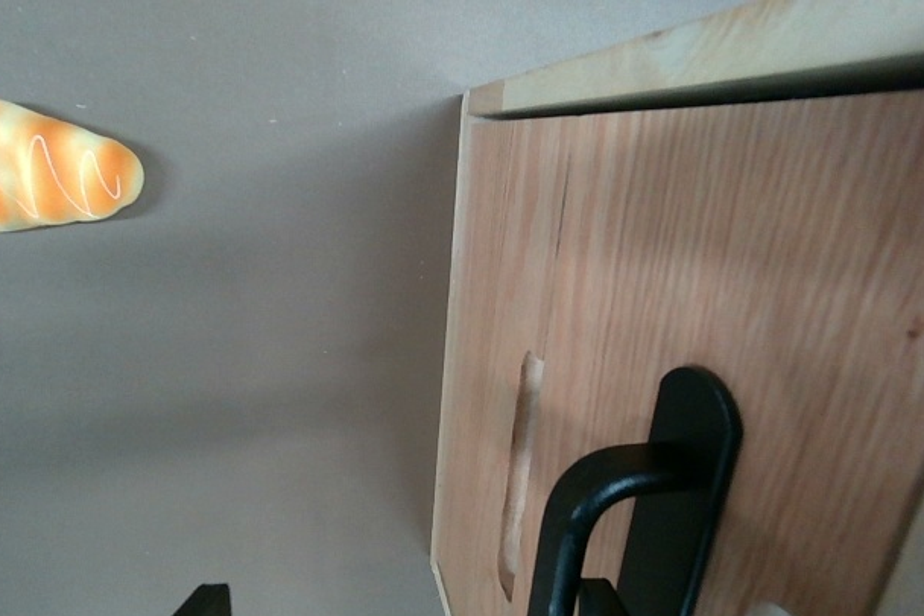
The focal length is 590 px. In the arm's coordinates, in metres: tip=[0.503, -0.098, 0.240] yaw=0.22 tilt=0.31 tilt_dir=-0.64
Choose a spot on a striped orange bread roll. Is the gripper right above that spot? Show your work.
Striped orange bread roll: pixel (31, 171)
Going straight down, the gripper lands at: (348, 315)
Error right in the picture ≈ -0.148 m
Error up in the picture ≈ 0.094 m
Picture right, in the arm's axes = (cos(yaw), sin(yaw)) = (cos(0.22), sin(0.22)) = (0.976, 0.218)
Picture up, in the arm's axes = (-sin(yaw), cos(yaw)) = (-0.218, 0.976)
Move = error right × picture right + error up × picture up = -0.148 × (0.976, 0.218) + 0.094 × (-0.218, 0.976) = (-0.165, 0.059) m
New position = tip + move = (0.503, -0.098) + (-0.165, 0.059) = (0.338, -0.039) m
Length of the move = √((-0.165)² + 0.059²) = 0.175 m
Lined up (within 0.02 m)? 0.175 ≥ 0.02, so no
